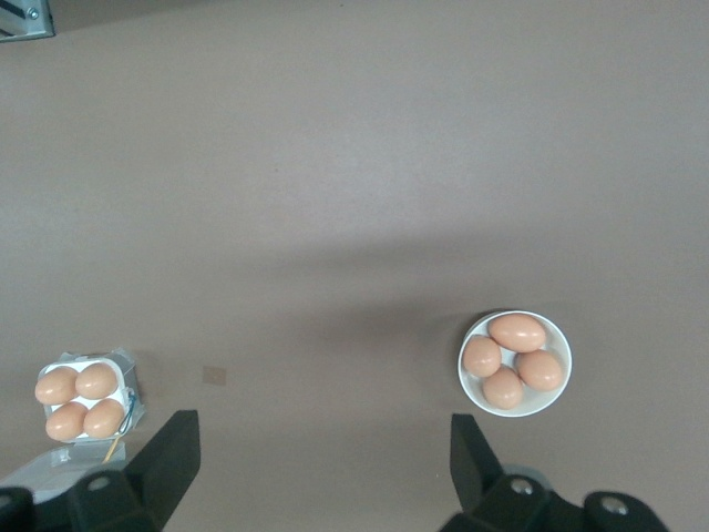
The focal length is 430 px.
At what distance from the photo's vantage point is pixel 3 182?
51.2 centimetres

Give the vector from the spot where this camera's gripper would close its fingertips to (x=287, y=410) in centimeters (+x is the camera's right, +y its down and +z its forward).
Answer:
(-7.6, 11.8, 36.8)

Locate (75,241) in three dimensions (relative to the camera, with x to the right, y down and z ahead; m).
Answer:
(-0.342, -0.032, 0.517)

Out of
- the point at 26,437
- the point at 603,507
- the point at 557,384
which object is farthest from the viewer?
the point at 26,437

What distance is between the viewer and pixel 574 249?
1.584 feet

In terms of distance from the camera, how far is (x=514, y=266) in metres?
0.490

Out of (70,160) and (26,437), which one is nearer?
(70,160)

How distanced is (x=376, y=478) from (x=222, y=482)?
20.0 centimetres

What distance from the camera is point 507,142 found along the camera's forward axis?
471mm

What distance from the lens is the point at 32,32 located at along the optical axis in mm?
478

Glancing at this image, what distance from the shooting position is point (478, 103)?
18.38 inches

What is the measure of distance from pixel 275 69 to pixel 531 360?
428 mm

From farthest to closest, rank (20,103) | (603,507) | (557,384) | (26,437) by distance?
(26,437) > (20,103) > (557,384) > (603,507)

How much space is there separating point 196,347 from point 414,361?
26.8 centimetres

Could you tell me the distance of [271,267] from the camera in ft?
1.664

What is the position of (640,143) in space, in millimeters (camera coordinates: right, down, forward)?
(309, -135, 462)

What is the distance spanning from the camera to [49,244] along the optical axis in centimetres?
51.9

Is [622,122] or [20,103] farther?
[20,103]

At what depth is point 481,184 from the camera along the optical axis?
18.86 inches

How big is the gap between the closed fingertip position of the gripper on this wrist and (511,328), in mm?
344

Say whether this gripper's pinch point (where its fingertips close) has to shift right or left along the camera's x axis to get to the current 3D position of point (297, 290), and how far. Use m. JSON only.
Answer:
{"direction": "left", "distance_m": 0.060}

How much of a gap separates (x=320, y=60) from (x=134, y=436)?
517 mm

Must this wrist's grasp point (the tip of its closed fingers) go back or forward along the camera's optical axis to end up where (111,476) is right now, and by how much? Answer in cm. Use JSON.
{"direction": "back", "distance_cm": 5.5}

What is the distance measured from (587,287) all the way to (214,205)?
0.442 metres

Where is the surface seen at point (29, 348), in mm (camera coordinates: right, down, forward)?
(-418, 103, 540)

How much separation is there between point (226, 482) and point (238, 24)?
1.818ft
